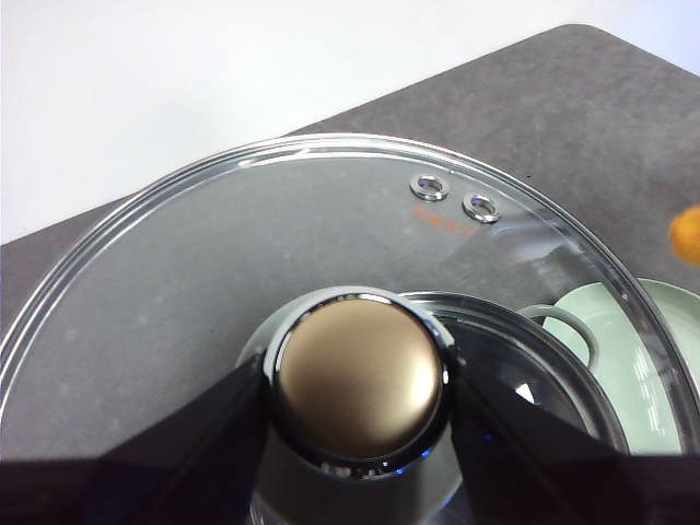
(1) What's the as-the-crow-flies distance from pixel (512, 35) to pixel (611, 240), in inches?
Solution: 18.4 inches.
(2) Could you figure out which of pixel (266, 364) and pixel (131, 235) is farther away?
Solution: Pixel (131, 235).
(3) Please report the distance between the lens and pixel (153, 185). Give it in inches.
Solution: 7.3 inches.
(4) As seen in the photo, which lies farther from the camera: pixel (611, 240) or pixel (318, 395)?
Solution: Pixel (611, 240).
